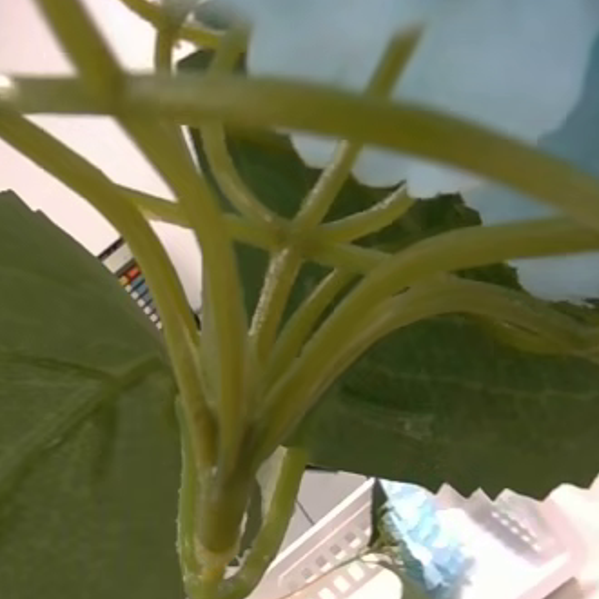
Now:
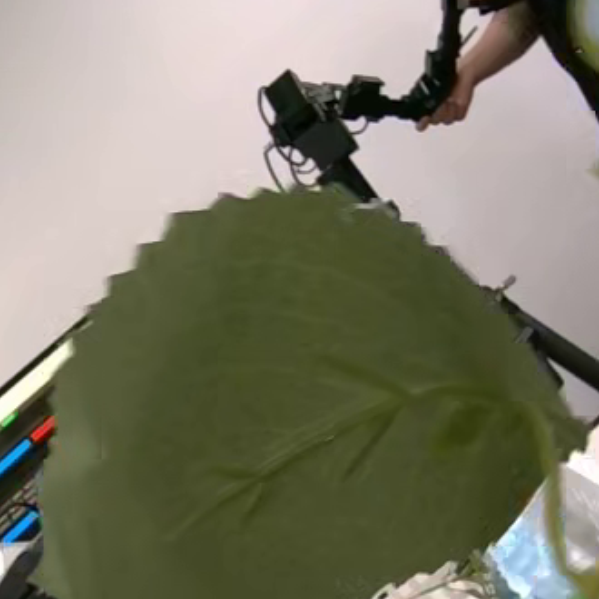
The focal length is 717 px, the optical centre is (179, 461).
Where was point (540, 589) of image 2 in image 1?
[439, 557]
